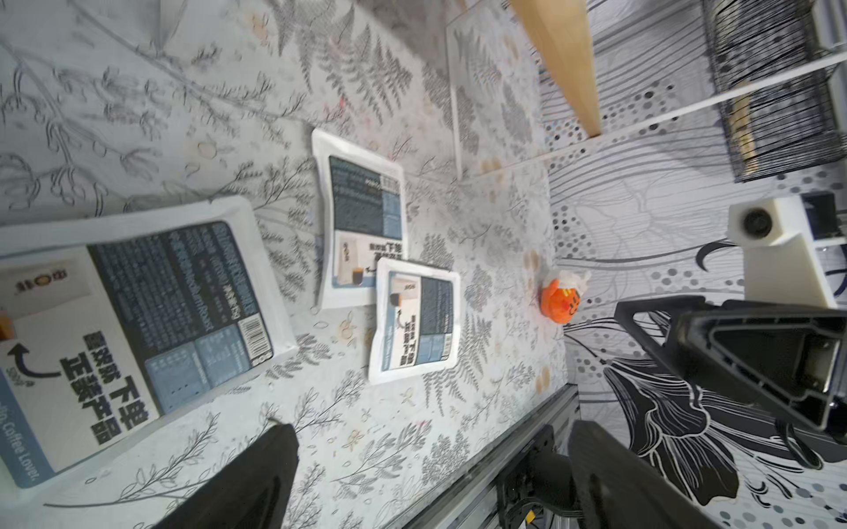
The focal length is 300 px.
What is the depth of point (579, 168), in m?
0.720
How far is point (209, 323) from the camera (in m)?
0.154
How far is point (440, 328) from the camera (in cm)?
30.4
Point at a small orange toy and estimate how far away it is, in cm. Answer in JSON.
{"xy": [560, 300], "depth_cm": 53.4}
